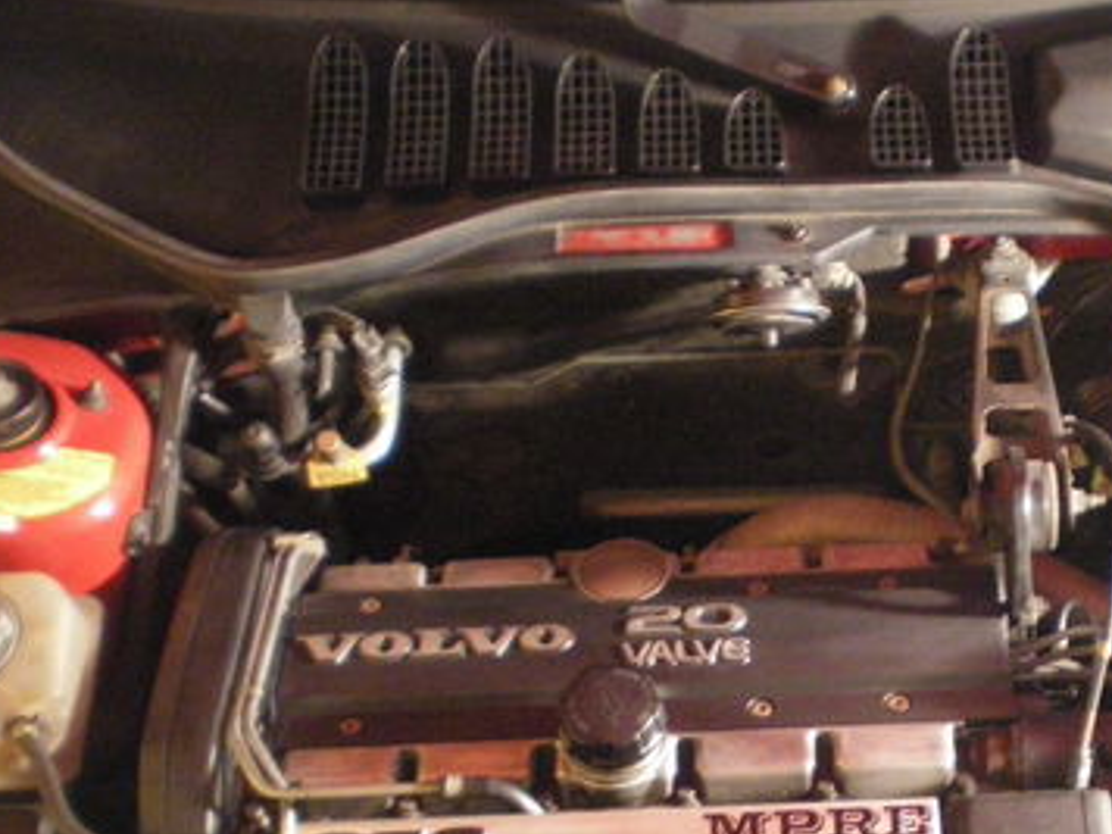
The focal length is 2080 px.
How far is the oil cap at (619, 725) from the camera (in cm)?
129.5
